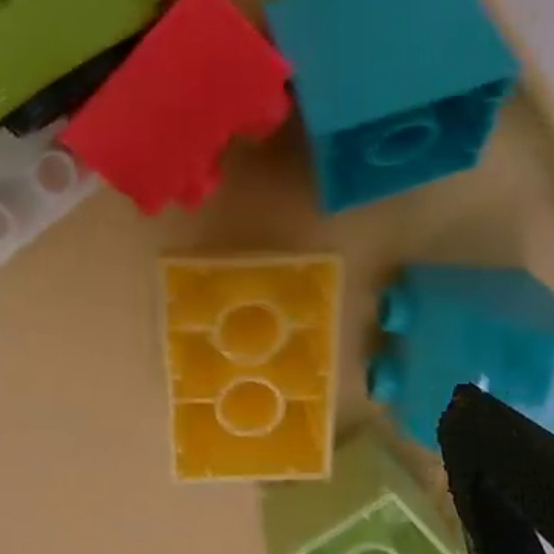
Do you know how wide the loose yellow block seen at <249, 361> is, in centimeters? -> 3.1cm
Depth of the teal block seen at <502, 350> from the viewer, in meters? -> 0.109m
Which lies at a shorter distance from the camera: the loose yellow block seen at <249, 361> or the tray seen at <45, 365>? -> the loose yellow block
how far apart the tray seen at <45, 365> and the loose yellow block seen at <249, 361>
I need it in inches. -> 2.1in
